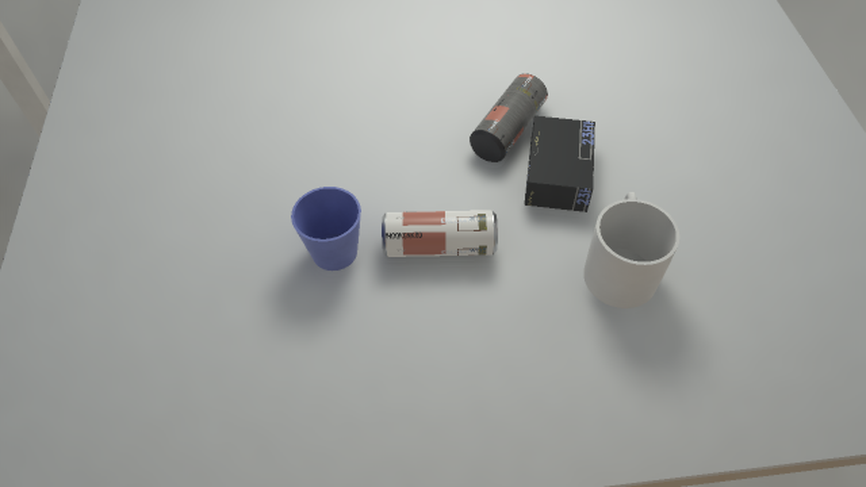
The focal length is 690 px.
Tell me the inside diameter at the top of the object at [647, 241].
8 cm.
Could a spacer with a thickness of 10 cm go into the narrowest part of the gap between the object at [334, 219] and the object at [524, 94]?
Yes.
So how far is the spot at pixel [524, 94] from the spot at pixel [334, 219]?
31 cm.
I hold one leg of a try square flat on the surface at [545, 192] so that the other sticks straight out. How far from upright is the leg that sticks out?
90°.
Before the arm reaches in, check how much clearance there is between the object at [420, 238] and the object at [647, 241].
10 cm.
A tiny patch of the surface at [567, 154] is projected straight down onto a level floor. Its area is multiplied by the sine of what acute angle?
90°.
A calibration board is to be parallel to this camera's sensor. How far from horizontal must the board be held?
36°.
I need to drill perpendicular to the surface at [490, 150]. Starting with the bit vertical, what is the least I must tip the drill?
90°.
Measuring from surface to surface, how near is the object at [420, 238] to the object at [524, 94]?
10 cm.
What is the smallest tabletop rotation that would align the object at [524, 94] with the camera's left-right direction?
59°.
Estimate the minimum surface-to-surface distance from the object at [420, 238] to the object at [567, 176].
6 cm.
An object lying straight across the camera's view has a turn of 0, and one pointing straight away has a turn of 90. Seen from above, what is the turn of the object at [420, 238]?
1°.
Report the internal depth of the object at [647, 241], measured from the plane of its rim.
9 cm.
